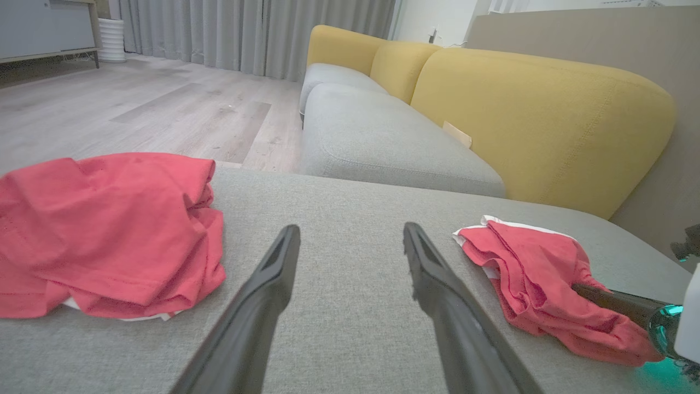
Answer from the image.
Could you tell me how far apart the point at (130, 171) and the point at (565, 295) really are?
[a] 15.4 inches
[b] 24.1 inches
a
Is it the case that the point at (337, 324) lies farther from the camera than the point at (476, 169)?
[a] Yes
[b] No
b
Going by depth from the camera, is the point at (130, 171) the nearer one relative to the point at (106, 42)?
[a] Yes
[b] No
a
